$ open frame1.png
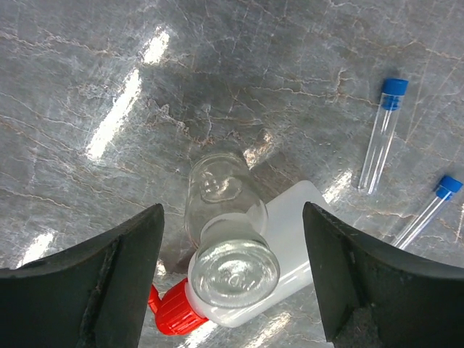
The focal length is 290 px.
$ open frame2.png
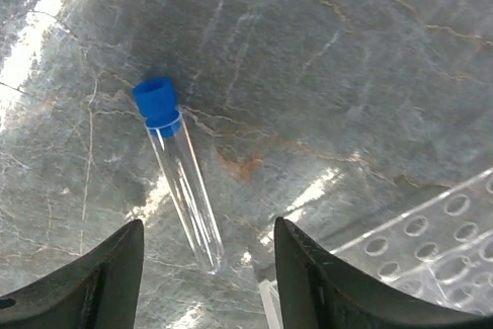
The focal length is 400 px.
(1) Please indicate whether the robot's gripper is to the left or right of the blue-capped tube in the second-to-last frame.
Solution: Left.
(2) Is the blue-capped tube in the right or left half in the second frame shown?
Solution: Left.
